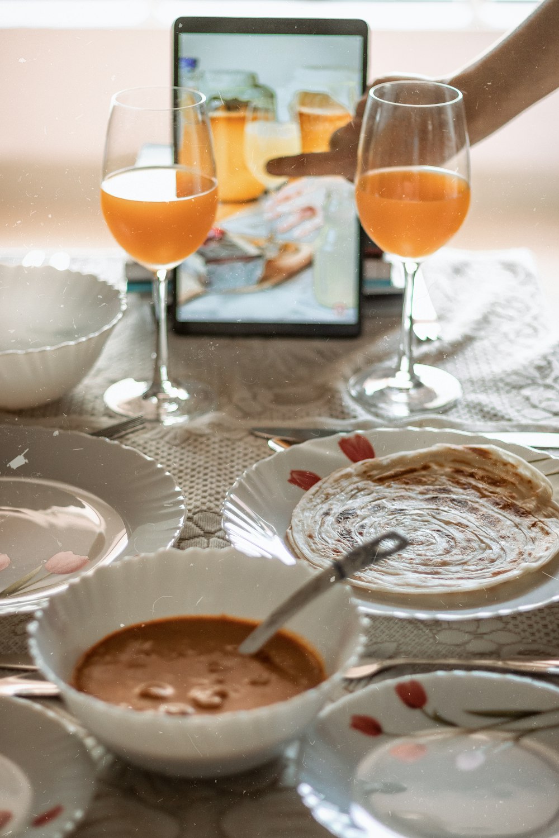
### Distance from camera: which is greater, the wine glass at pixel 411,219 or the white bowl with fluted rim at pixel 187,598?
the wine glass

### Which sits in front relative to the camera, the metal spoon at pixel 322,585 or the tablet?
the metal spoon

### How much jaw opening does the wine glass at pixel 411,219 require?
7.0 centimeters

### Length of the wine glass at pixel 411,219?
22.8 centimeters

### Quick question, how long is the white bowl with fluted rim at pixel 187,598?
15.6 centimeters

